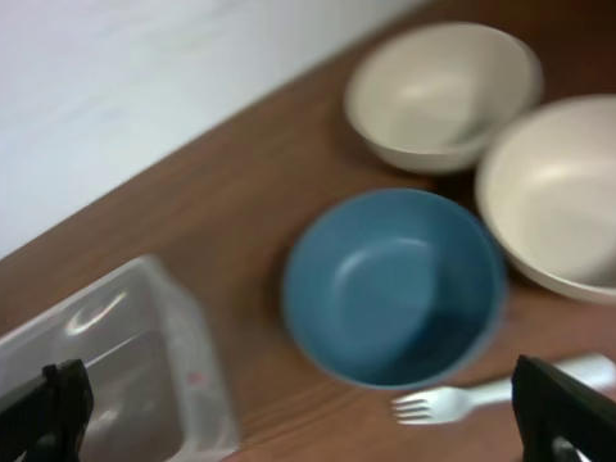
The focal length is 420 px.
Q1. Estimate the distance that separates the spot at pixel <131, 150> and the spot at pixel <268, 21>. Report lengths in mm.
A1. 263

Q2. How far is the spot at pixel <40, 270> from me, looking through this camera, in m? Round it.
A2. 0.57

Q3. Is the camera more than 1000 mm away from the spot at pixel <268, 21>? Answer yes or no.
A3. no

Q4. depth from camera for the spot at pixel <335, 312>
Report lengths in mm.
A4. 395

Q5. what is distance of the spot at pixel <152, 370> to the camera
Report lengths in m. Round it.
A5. 0.44

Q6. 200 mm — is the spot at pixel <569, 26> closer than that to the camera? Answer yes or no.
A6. no

